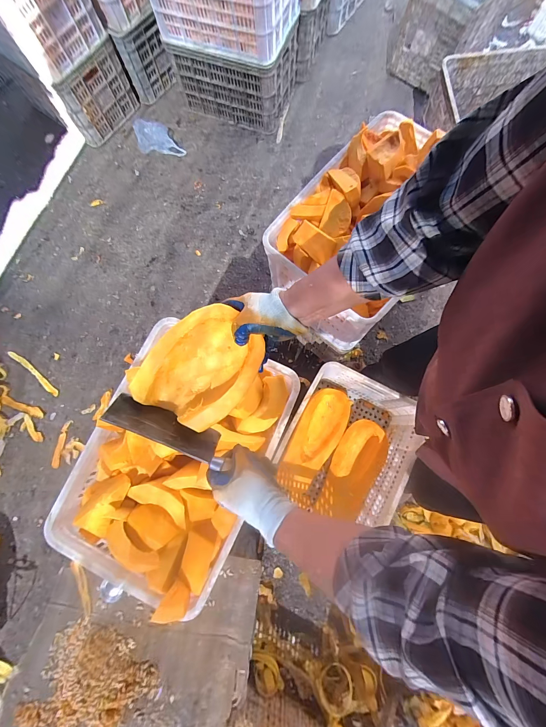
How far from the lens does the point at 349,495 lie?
1.05 meters

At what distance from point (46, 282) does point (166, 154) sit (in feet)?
2.81

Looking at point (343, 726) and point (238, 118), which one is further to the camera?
point (238, 118)

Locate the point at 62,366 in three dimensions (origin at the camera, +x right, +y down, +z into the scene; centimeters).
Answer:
(-91.2, 1.4, 125.9)

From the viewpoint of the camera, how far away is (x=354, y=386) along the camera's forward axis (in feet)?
3.42

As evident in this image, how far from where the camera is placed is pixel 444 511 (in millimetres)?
635

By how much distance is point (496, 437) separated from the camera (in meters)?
0.20

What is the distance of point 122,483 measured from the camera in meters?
0.60

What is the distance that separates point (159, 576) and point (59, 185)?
1.75 metres

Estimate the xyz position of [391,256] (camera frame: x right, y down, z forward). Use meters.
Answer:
(0.128, -0.116, 0.315)

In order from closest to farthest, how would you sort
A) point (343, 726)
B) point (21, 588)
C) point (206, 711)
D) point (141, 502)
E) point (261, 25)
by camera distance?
point (141, 502) → point (206, 711) → point (343, 726) → point (21, 588) → point (261, 25)

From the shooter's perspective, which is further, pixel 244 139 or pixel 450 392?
pixel 244 139

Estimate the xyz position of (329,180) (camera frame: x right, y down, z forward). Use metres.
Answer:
(0.147, -0.475, 0.756)

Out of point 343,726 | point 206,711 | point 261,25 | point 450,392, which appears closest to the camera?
point 450,392

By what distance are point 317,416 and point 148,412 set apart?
786 millimetres

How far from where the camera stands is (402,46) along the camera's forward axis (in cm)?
155.2

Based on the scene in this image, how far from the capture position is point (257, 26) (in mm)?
1226

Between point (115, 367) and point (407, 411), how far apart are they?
3.843ft

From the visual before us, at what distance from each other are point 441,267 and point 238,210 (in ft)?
4.34

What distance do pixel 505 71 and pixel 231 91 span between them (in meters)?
1.25

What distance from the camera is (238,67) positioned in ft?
4.25

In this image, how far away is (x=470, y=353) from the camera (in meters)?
0.24
